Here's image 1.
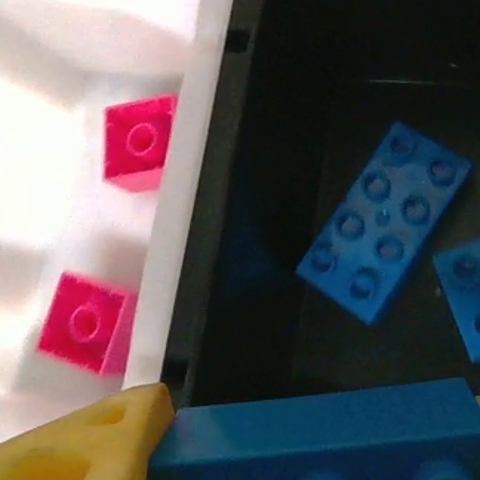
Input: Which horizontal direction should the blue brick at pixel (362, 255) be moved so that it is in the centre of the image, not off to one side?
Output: Left
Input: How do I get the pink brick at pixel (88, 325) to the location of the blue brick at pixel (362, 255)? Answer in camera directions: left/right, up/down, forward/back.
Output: Right by 10.1 centimeters; up by 2.8 centimeters; back by 2.3 centimeters
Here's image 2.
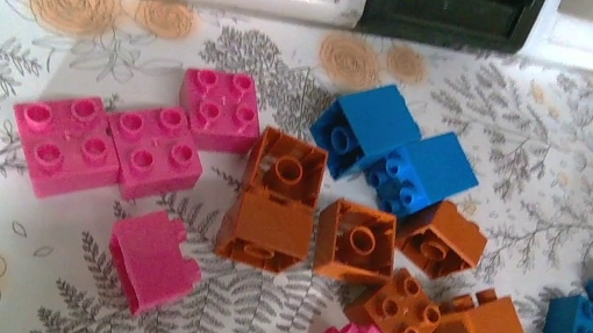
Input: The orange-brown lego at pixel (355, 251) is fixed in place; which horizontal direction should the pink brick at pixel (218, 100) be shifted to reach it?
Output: Right
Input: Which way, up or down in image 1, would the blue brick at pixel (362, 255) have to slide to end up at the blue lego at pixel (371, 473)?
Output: Down
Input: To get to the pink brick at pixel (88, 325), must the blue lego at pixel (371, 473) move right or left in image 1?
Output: Left
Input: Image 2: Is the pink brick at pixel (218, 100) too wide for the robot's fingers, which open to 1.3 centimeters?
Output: Yes
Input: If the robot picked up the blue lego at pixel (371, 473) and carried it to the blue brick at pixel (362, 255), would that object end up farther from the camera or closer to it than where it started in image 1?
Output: Farther
